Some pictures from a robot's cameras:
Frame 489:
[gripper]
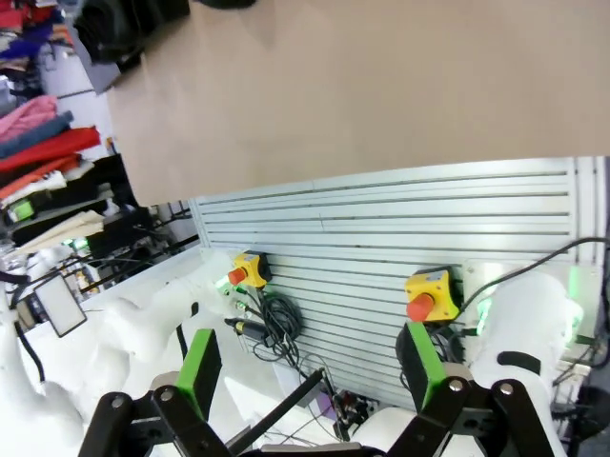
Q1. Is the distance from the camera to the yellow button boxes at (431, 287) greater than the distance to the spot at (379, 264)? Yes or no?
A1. no

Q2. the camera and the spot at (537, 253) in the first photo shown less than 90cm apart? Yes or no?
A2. yes

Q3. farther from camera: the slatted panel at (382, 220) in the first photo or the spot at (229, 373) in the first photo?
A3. the spot at (229, 373) in the first photo

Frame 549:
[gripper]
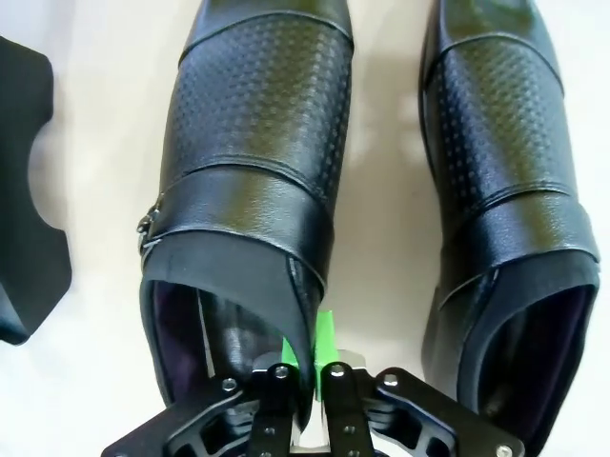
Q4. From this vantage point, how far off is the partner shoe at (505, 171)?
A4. about 11.6cm

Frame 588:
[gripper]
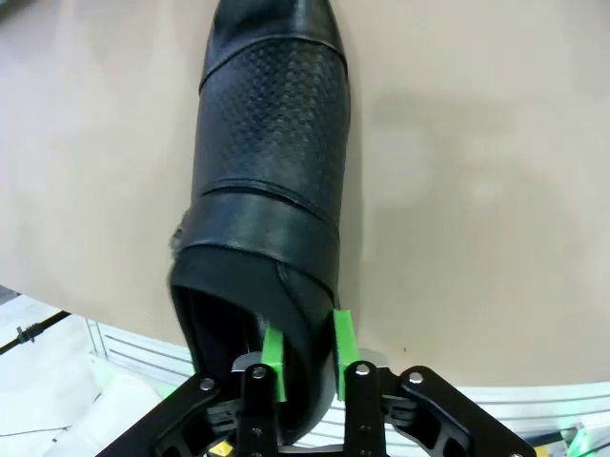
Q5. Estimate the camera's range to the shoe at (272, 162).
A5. about 12.3cm

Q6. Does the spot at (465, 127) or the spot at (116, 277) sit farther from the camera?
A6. the spot at (116, 277)

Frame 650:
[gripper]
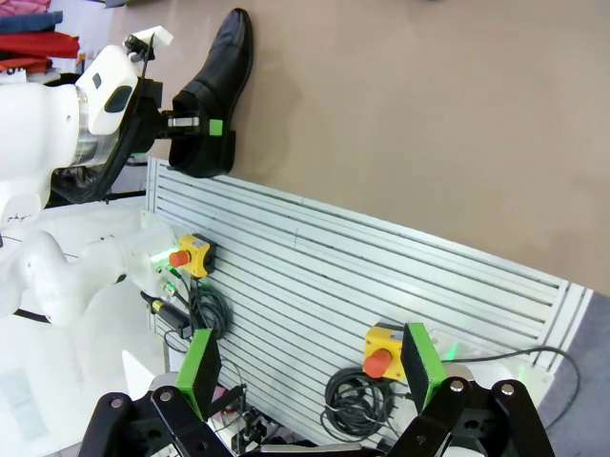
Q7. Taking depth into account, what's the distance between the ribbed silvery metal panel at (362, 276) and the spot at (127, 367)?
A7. about 92.7cm

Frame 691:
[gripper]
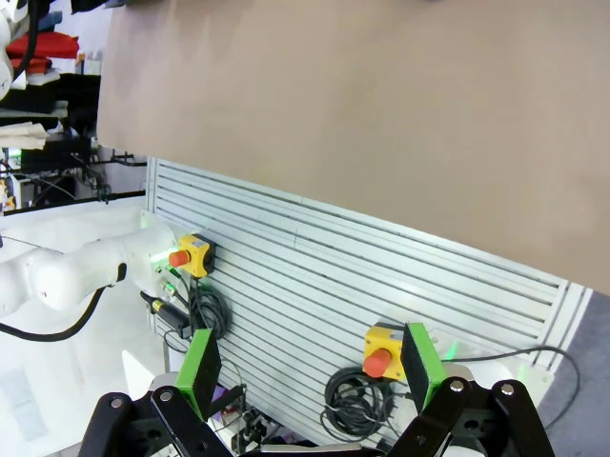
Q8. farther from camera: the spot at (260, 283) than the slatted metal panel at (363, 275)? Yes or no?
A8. yes

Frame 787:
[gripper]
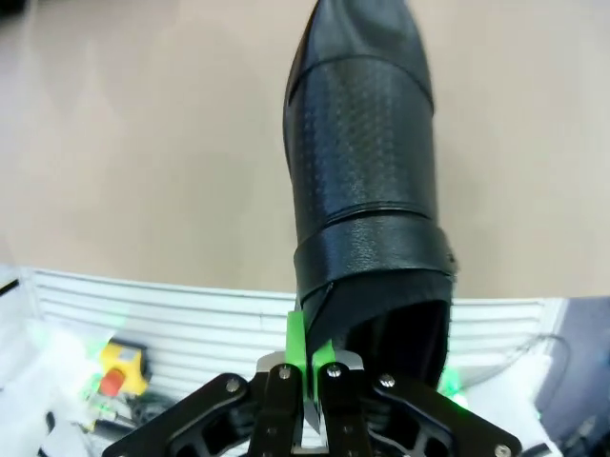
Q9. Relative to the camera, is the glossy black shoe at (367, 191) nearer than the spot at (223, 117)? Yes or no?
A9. yes

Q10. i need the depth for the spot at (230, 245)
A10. about 34.1cm

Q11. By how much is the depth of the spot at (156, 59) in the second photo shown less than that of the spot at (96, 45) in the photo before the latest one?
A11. 215.5cm

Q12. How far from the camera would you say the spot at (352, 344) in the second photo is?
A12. about 21.2cm

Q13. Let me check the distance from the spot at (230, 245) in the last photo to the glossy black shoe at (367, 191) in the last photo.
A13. about 23.9cm

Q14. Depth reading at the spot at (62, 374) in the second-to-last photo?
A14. about 111.7cm

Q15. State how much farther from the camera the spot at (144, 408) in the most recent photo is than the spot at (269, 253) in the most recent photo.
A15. about 23.3cm

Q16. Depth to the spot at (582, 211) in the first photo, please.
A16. about 37.9cm

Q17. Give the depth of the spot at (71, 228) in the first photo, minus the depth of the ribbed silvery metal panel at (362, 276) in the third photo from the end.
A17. 101.4cm

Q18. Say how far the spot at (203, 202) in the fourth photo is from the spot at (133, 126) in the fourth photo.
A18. about 50.1cm

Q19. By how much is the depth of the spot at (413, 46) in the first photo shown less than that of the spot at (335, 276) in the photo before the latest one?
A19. 30.3cm

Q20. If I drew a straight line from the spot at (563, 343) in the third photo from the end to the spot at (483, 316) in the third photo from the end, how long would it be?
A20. about 15.1cm

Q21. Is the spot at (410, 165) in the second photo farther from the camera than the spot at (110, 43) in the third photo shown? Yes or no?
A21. no

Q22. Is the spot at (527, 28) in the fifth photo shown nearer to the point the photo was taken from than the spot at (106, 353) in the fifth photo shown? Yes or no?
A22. yes

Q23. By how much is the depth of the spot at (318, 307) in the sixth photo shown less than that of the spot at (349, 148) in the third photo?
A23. 7.1cm

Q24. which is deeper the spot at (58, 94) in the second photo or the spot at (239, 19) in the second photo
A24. the spot at (58, 94) in the second photo

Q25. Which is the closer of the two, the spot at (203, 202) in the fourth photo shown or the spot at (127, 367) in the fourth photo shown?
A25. the spot at (203, 202) in the fourth photo shown

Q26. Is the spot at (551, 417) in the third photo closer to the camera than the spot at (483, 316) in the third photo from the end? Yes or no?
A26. yes

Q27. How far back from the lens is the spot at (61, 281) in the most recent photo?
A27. about 53.7cm

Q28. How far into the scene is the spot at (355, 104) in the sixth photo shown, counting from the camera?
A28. about 12.9cm

